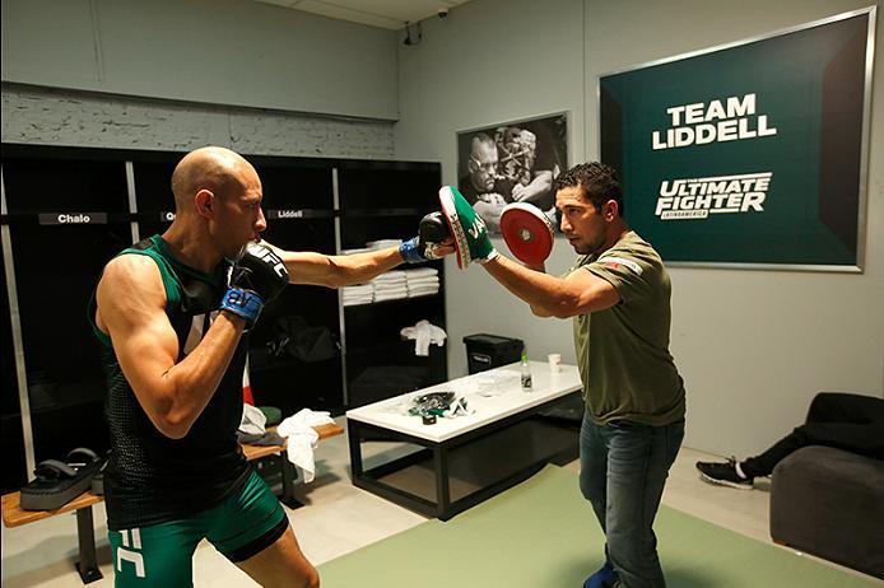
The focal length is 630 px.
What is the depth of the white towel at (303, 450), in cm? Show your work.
Opposite edges: (305, 408), (305, 483)
Actual size ≈ 38.8 cm
Size in pixels = 483 - 408 = 75 px
Depth = focal length × actual size / size in pixels = 630 × 38.8 / 75 = 325.9 cm
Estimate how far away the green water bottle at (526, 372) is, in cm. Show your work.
Opposite edges: (524, 349), (527, 390)
Actual size ≈ 23.8 cm
Size in pixels = √((527 - 524)² + (390 - 349)²) = 41 px
Depth = focal length × actual size / size in pixels = 630 × 23.8 / 41 = 365.7 cm
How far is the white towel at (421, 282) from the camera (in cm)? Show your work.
Opposite edges: (407, 284), (439, 281)
Actual size ≈ 25.9 cm
Size in pixels = √((439 - 407)² + (284 - 281)²) = 32 px
Depth = focal length × actual size / size in pixels = 630 × 25.9 / 32 = 509.9 cm
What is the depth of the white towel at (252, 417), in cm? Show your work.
Opposite edges: (251, 404), (251, 435)
Actual size ≈ 16.2 cm
Size in pixels = 435 - 404 = 31 px
Depth = focal length × actual size / size in pixels = 630 × 16.2 / 31 = 329.2 cm
